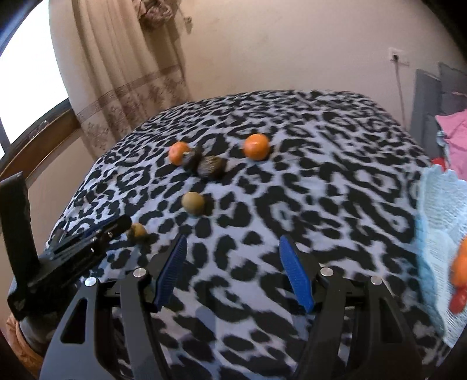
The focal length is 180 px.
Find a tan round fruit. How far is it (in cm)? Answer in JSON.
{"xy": [192, 201], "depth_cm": 20.7}
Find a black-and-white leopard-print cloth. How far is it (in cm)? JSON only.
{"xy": [336, 182], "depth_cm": 19.7}
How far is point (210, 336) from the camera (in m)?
0.11
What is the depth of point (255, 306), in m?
0.13
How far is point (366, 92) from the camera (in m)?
0.78
